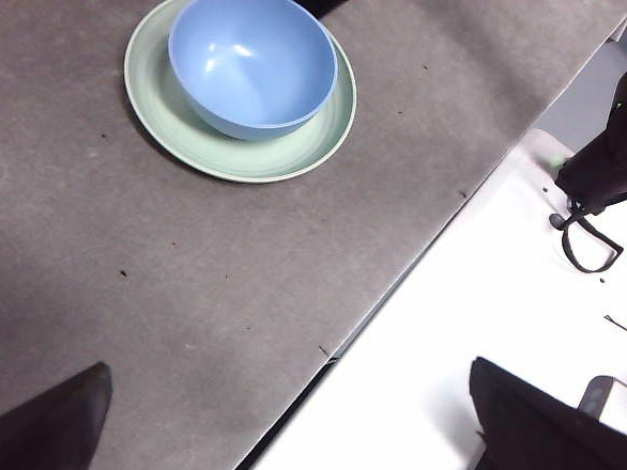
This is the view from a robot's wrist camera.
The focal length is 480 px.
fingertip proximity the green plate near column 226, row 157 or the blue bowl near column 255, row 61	the green plate
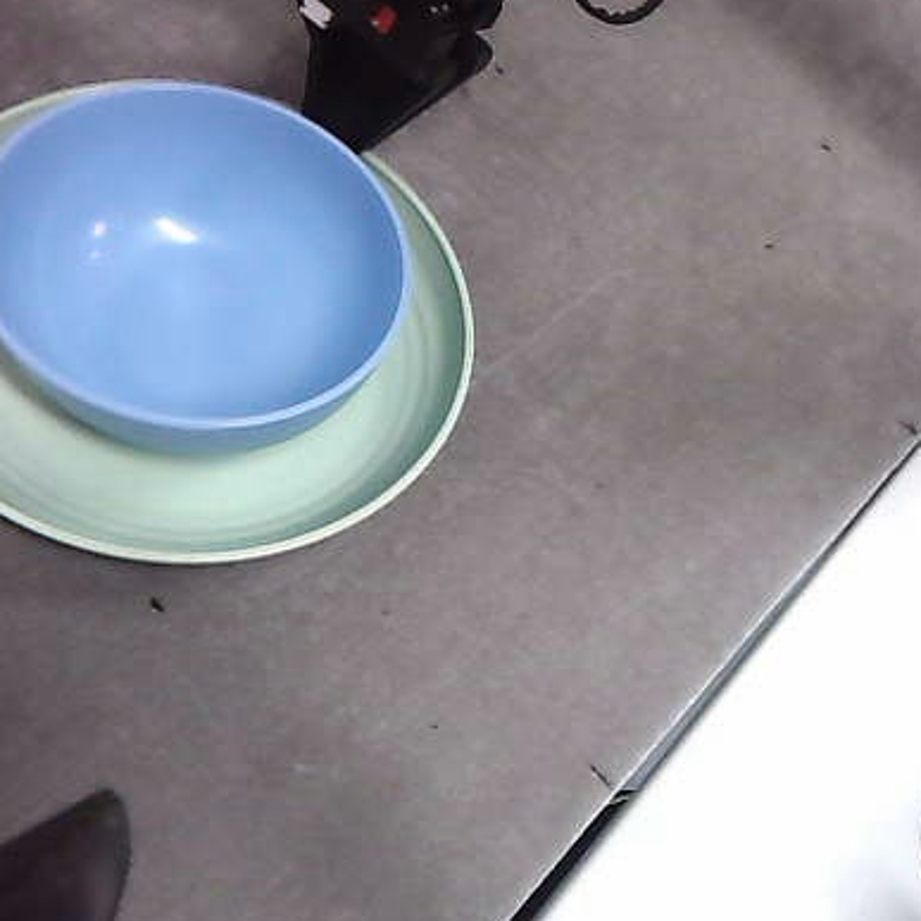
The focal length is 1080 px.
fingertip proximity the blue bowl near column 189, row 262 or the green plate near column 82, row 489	the green plate
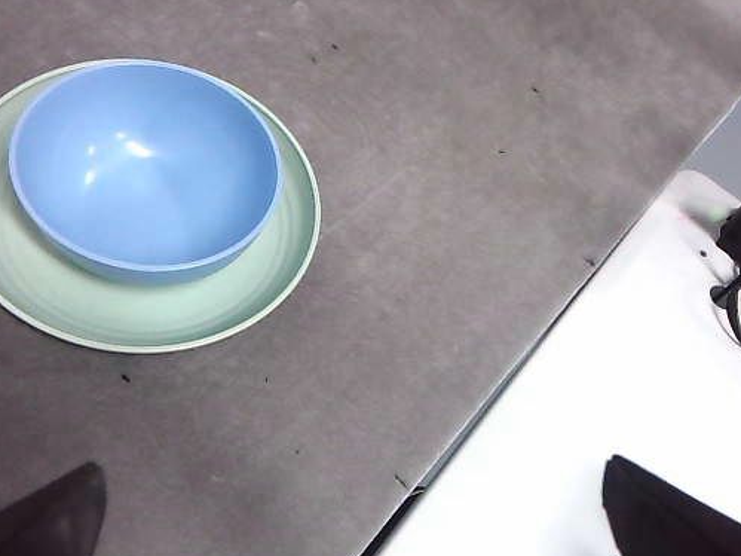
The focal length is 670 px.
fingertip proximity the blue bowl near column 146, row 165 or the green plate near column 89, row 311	the green plate
